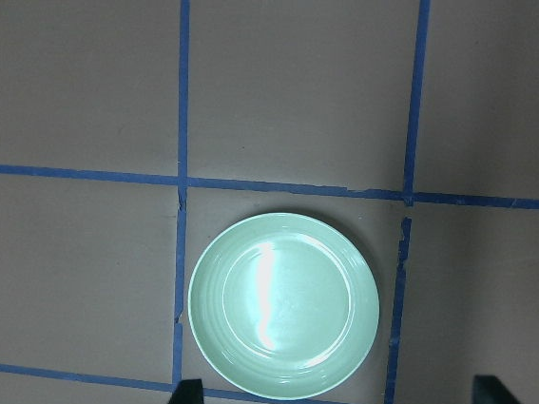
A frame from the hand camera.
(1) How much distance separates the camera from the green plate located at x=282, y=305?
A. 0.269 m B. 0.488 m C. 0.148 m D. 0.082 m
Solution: B.
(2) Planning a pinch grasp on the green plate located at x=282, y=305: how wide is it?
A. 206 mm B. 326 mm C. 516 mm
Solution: A.
